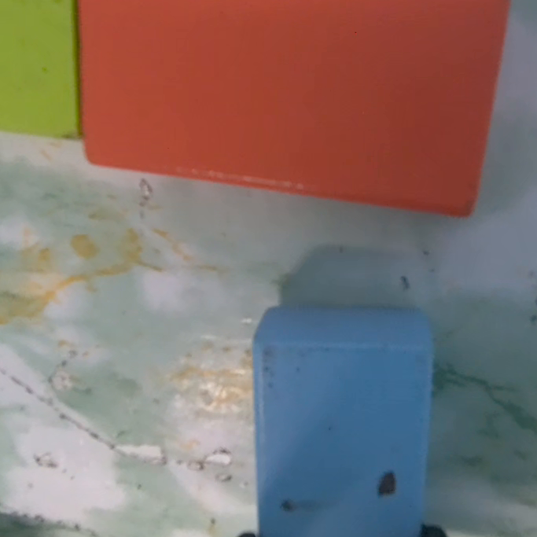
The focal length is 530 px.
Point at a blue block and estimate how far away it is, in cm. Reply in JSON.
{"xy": [339, 362], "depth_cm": 8.2}
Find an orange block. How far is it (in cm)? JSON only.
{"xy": [302, 77], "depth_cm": 7.4}
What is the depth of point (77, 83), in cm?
8.0
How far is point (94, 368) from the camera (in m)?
0.110
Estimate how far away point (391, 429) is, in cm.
8.3
